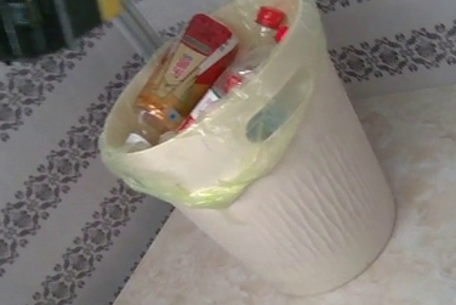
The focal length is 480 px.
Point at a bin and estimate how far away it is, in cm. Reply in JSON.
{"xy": [297, 202], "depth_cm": 49.1}
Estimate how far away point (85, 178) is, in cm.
88.7
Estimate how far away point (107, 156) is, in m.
0.486
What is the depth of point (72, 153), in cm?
86.6
